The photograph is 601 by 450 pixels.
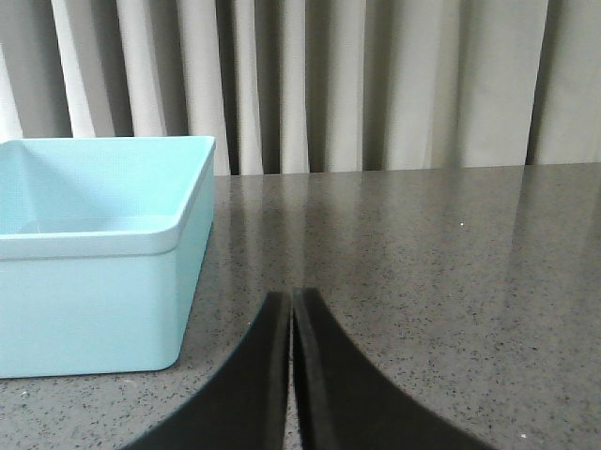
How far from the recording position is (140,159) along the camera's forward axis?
558 millimetres

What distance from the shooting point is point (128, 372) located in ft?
0.99

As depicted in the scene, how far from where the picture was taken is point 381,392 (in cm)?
7.0

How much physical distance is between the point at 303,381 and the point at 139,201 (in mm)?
532

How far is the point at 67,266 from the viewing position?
0.873 ft

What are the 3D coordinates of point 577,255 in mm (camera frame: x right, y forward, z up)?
(280, 471, -52)

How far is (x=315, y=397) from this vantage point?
0.232 feet

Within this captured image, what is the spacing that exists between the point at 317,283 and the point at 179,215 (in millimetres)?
173

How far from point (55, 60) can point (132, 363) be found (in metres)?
0.60

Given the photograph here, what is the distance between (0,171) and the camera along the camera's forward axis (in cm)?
51.4

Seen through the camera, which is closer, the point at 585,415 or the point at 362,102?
the point at 585,415

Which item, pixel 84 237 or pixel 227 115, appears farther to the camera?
pixel 227 115

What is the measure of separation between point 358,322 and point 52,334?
211 mm

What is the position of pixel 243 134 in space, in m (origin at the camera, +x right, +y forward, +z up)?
(-0.096, 0.771, 0.117)

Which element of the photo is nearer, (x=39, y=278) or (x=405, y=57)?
(x=39, y=278)

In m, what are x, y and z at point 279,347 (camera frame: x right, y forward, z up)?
(-0.004, 0.086, -0.027)

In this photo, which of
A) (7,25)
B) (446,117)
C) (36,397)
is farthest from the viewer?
(446,117)

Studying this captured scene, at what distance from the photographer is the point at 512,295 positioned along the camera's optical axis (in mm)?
395

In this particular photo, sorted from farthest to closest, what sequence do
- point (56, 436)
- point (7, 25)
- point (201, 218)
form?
point (7, 25) > point (201, 218) > point (56, 436)

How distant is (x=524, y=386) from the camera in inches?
11.43

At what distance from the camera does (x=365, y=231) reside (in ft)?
1.76

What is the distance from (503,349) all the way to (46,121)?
72.3cm

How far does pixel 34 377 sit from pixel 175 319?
0.10 meters
